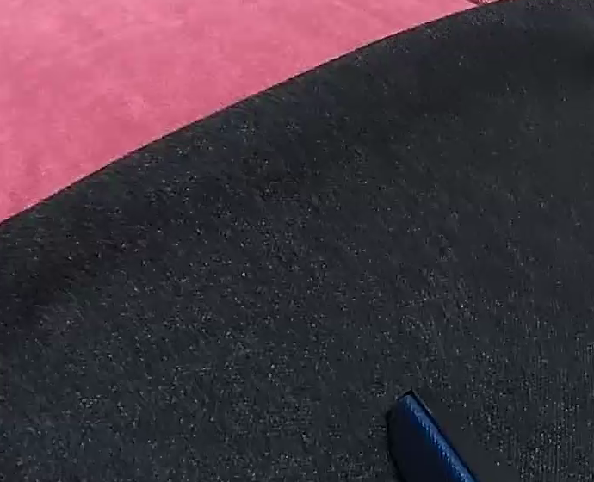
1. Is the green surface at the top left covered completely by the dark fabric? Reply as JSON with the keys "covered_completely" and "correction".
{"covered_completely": false, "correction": "The surface at the top left is pink, not green, and part of it is uncovered."}
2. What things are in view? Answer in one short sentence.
A black cloth, a pink surface behind it, and a blue and black tip at the bottom edge are in view.
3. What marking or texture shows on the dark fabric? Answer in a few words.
Fine, pale specks
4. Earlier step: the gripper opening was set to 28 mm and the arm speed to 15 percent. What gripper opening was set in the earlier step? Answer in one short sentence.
The gripper opening was set to 28 mm.
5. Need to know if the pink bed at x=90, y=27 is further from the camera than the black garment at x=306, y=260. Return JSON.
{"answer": true}
